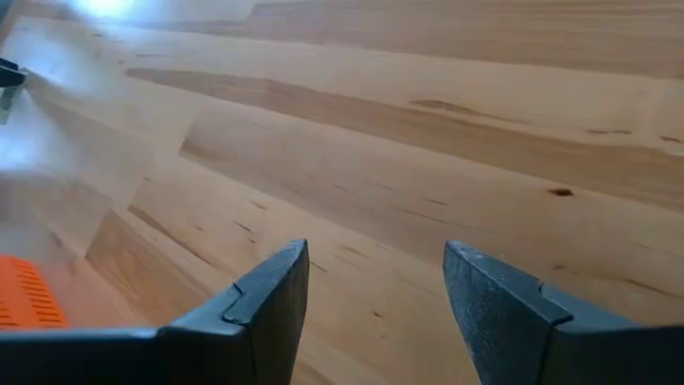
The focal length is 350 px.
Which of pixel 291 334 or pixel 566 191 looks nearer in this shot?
pixel 291 334

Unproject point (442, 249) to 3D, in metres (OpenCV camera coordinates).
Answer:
(0.037, 0.021, 0.134)

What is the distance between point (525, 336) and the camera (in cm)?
6.6

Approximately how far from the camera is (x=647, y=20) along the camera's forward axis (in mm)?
125

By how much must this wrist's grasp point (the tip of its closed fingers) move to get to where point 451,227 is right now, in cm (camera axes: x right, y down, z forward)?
(3.0, -0.6, 2.6)

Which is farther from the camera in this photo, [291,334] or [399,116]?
[399,116]

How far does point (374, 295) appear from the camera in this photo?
0.459ft

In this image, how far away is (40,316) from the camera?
205 millimetres

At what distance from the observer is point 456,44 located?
157mm

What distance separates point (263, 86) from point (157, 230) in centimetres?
10.9

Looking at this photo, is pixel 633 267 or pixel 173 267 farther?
pixel 173 267

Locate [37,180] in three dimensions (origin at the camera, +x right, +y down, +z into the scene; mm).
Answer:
(-271, -12, 302)

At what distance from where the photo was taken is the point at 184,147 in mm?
223

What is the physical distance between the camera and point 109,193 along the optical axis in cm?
24.6

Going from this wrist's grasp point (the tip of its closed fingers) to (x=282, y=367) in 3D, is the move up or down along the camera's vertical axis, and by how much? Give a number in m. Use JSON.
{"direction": "down", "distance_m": 0.021}

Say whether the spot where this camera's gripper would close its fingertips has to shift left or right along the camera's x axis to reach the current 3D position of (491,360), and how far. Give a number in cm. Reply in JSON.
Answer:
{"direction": "right", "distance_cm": 2.2}

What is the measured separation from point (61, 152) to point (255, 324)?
1.095ft

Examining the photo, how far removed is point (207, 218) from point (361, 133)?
0.327ft

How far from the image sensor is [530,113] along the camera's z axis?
0.134 m

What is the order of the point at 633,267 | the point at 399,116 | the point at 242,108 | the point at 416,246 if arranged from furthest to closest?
the point at 242,108, the point at 399,116, the point at 416,246, the point at 633,267

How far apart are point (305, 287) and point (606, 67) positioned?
13.2cm

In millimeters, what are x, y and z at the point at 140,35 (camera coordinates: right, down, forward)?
(-176, -135, 294)

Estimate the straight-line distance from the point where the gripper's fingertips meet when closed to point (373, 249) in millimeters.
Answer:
37

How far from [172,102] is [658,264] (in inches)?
10.71

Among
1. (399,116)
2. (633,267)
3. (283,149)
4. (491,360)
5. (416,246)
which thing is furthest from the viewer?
(283,149)

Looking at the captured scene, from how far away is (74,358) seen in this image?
0.036 m

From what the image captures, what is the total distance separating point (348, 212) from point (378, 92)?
0.060 meters
